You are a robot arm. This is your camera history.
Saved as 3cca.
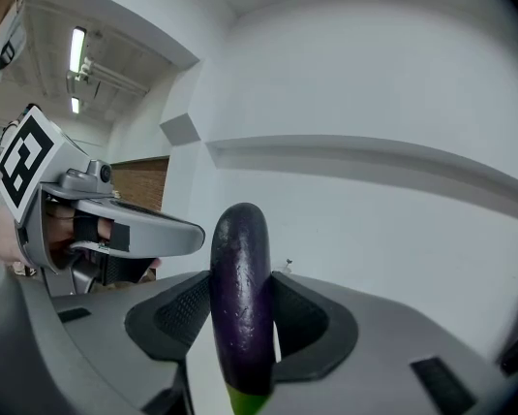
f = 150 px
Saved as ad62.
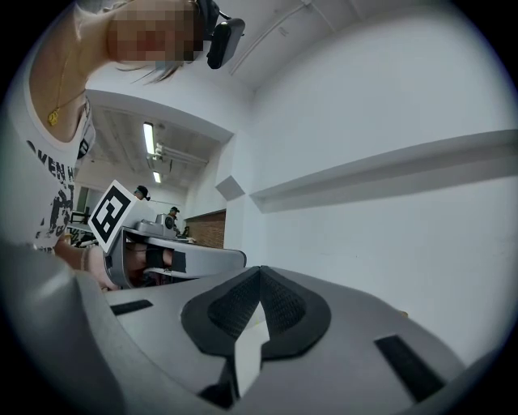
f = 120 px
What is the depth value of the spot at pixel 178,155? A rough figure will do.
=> 2.72 m
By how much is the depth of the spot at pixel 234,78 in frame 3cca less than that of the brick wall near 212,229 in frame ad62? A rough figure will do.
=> 1.53 m
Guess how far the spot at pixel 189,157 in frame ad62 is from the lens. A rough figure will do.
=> 2.91 m
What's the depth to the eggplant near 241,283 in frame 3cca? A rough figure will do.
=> 0.09 m
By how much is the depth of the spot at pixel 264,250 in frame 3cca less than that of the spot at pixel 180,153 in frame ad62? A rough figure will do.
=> 2.59 m
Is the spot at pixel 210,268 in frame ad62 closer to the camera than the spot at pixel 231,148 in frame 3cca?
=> Yes
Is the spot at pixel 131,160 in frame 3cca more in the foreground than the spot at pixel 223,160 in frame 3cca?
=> No
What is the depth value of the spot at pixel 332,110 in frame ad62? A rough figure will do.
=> 0.57 m
